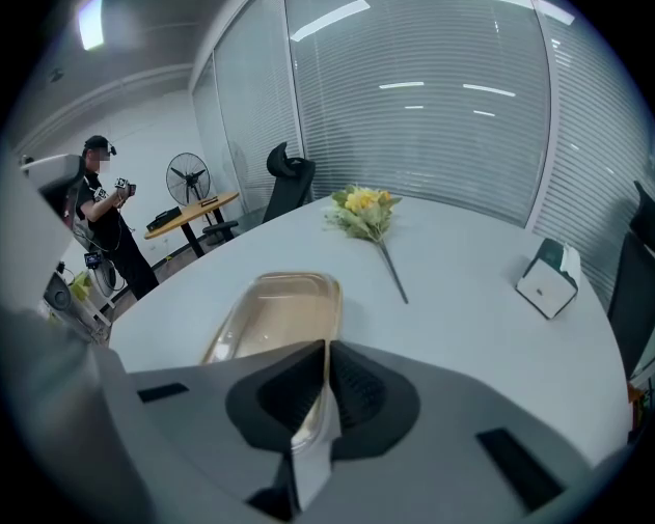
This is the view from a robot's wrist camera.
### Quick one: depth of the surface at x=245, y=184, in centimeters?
I'd estimate 143.5 centimeters.

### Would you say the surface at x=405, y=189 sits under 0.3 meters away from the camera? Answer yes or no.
No.

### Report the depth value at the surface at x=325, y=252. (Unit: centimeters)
The camera is 30.8 centimeters from the surface at x=325, y=252.

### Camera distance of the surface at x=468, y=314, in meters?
Approximately 0.158 meters.

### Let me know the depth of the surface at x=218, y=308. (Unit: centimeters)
21.5 centimeters or so.

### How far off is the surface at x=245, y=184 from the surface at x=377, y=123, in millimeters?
Best guess: 1432 millimeters.

